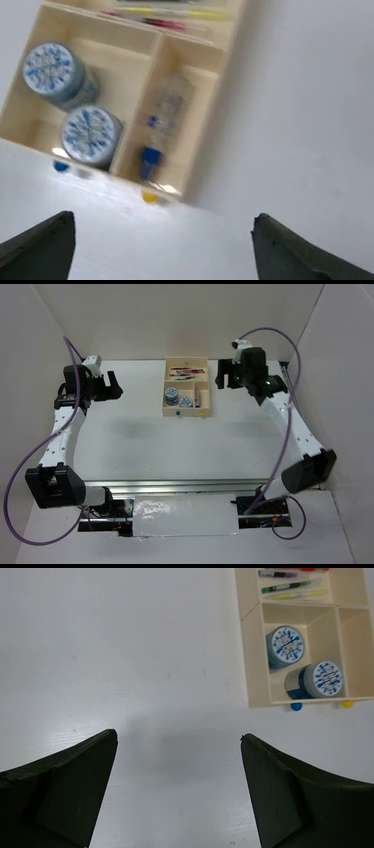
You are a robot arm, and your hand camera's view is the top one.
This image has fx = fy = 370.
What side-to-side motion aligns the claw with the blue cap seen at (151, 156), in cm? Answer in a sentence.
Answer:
I need to move sideways to line up with the blue cap seen at (151, 156), and the move is 2.5 cm to the left.
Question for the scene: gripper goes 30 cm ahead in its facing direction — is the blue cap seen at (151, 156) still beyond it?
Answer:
No
